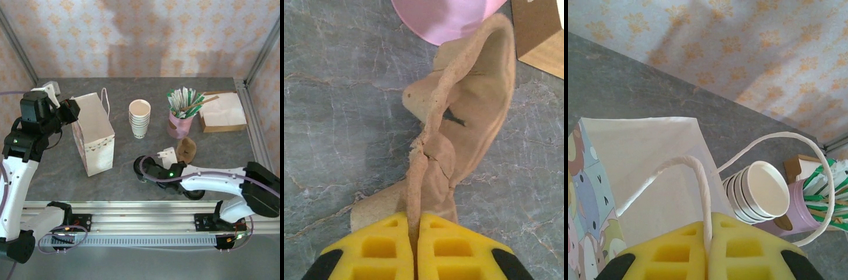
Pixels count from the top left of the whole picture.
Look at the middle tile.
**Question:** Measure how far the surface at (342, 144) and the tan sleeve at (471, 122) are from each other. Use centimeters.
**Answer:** 9.5 centimetres

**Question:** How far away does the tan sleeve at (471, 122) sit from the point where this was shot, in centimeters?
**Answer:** 16.2 centimetres

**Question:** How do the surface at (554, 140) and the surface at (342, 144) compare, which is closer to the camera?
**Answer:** the surface at (342, 144)

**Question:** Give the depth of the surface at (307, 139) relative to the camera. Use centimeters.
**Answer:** 15.5 centimetres

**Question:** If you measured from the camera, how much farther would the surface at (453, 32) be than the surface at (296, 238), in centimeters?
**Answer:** 7.8 centimetres

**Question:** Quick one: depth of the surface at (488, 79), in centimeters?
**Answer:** 15.0 centimetres

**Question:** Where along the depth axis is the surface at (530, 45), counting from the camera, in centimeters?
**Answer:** 27.2 centimetres

